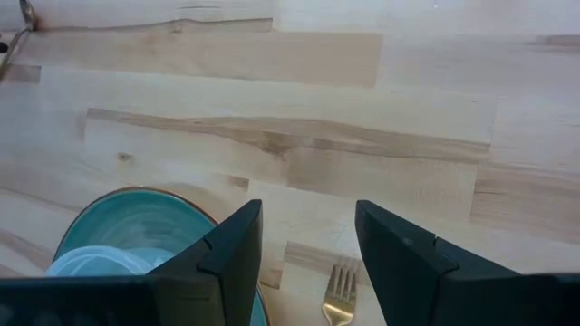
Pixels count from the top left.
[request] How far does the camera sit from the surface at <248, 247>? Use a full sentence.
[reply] The distance between the lens and the surface at <248, 247> is 0.075 m.
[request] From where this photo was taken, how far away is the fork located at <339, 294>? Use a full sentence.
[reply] The fork located at <339, 294> appears at a camera distance of 0.230 m.
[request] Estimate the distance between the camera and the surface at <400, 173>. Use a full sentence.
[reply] From the viewpoint of this photo, the surface at <400, 173> is 0.218 m away.
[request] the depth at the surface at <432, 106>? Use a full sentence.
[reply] The surface at <432, 106> sits 0.212 m from the camera.
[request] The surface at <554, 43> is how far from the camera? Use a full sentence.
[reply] The estimated depth of the surface at <554, 43> from the camera is 0.188 m.
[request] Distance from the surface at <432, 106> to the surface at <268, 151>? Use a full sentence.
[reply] The estimated distance from the surface at <432, 106> to the surface at <268, 151> is 0.133 m.
